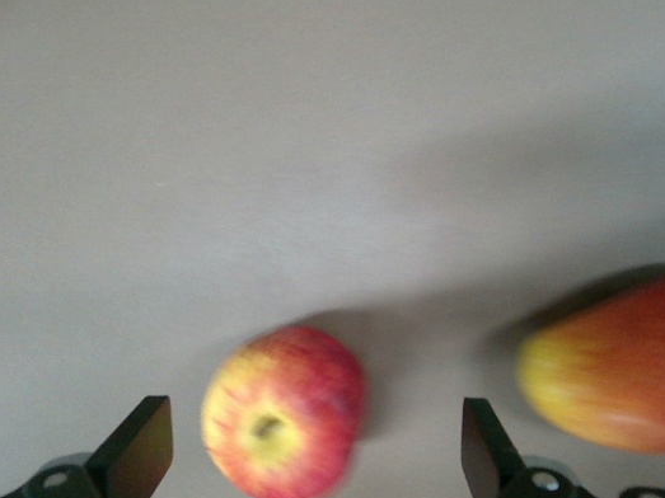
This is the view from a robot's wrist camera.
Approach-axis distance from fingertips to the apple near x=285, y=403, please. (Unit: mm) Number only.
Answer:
33
